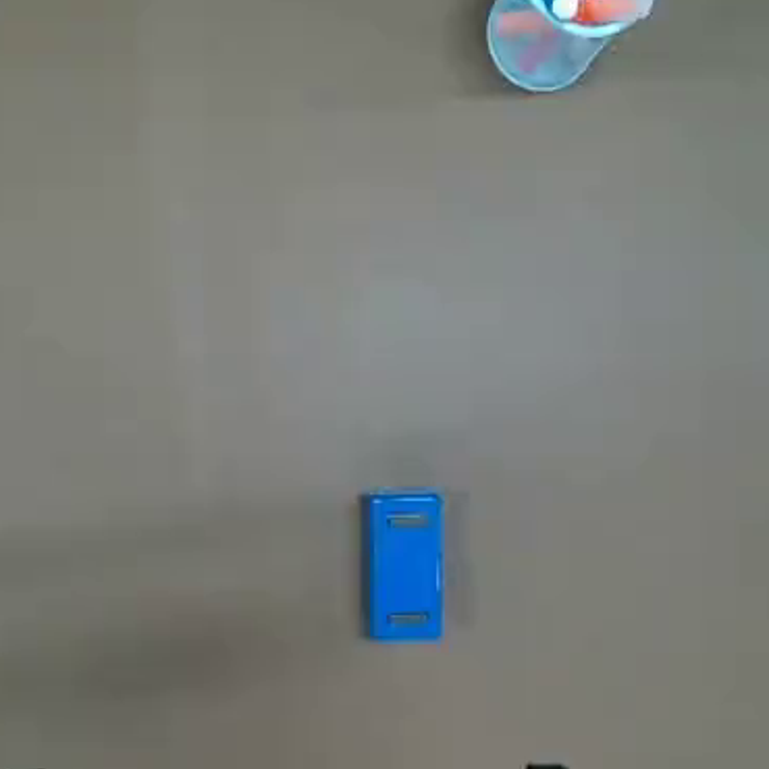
What's the grasp width for the blue eraser at (x=404, y=522)?
5.5 cm

longest dimension the blue eraser at (x=404, y=522)
10.8 cm

